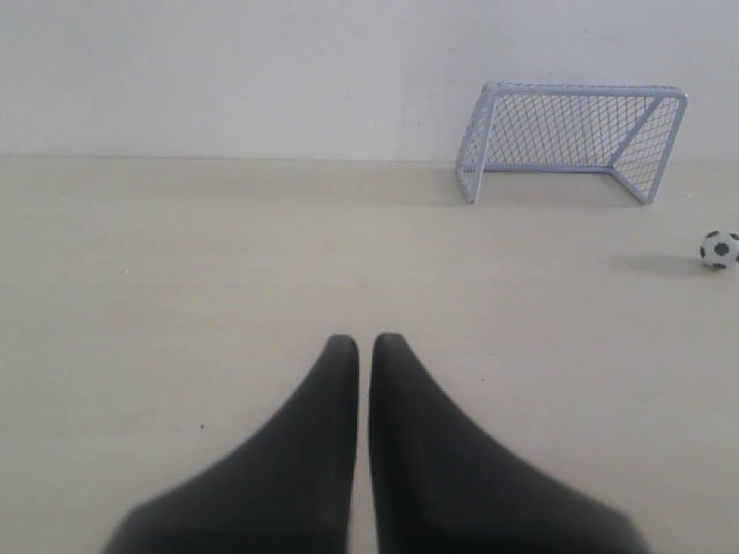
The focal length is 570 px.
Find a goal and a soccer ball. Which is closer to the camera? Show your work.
Goal: at (572, 137), depth: about 69.3 cm
Soccer ball: at (718, 251), depth: about 50.6 cm
Depths: 50.6 < 69.3
Answer: soccer ball
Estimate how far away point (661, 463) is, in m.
0.334
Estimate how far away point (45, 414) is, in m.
0.358
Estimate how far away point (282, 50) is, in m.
0.638
